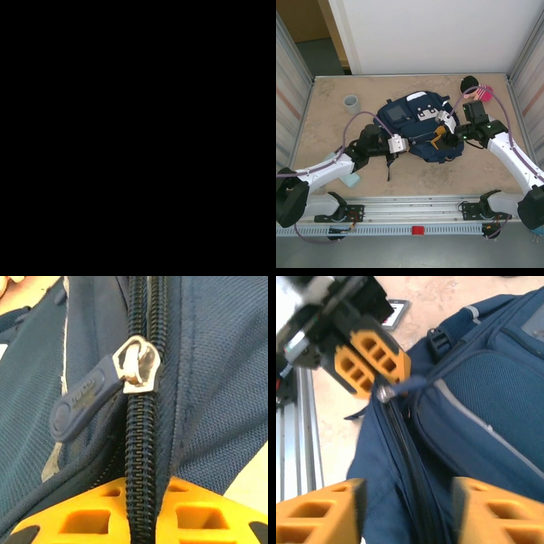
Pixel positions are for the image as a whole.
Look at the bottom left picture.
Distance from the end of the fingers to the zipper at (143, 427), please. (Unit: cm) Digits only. 3.0
